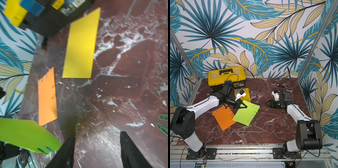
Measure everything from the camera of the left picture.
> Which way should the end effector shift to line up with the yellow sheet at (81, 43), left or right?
left
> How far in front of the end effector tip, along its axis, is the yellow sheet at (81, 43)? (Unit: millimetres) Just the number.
283
